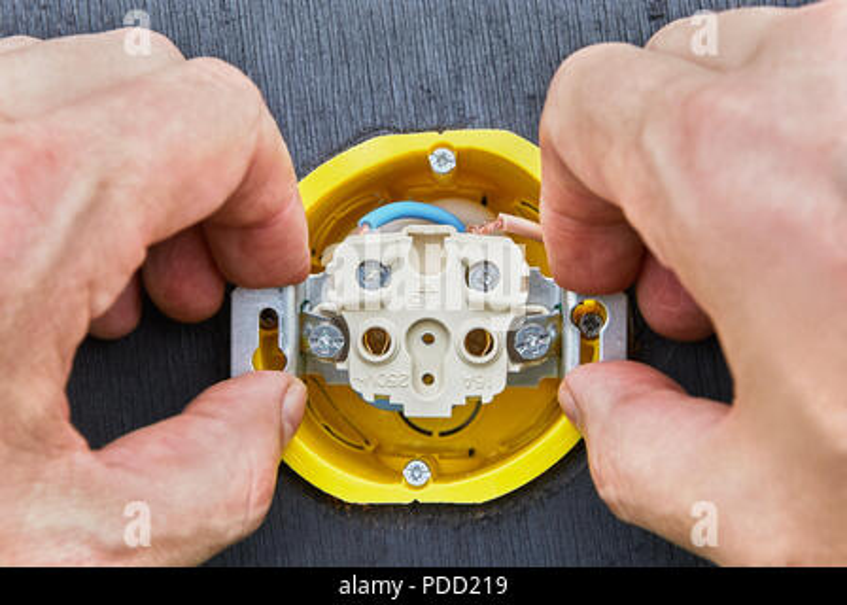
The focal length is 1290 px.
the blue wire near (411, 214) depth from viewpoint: 26 cm
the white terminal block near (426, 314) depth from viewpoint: 24 cm
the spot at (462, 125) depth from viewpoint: 26 cm
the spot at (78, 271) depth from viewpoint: 18 cm
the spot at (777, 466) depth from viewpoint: 17 cm
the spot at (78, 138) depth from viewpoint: 19 cm
